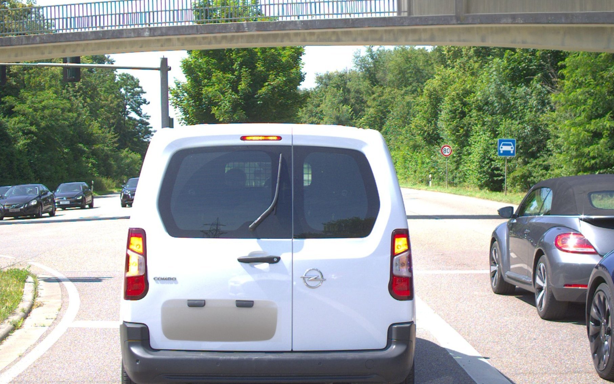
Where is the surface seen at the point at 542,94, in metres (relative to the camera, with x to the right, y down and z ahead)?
(11.75, -4.83, 57.87)

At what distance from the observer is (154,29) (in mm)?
38375

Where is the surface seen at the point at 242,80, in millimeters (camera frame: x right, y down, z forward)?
(-2664, -4615, 48271)

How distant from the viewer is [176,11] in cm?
3828

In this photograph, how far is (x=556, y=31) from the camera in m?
35.6

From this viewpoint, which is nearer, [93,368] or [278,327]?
[278,327]

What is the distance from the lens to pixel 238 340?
6612 millimetres

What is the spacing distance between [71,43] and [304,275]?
115 feet

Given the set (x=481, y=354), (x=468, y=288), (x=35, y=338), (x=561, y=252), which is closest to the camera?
(x=481, y=354)

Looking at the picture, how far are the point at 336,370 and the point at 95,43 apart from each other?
3486 cm

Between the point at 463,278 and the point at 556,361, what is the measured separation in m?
7.47

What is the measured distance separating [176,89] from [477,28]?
11.6 metres

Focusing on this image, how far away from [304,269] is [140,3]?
33.2m

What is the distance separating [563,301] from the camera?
11.6 m

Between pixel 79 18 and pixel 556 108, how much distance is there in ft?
83.0

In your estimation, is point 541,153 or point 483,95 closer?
point 541,153

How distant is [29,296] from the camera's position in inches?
530

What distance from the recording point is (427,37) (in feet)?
121

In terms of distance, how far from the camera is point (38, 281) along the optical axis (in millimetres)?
15560

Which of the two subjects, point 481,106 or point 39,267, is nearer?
point 39,267

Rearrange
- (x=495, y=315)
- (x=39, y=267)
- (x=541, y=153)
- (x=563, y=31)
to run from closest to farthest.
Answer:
1. (x=495, y=315)
2. (x=39, y=267)
3. (x=563, y=31)
4. (x=541, y=153)

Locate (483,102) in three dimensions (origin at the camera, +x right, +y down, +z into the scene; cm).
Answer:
(950, -479, 6246)

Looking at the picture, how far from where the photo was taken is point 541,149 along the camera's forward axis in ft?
184
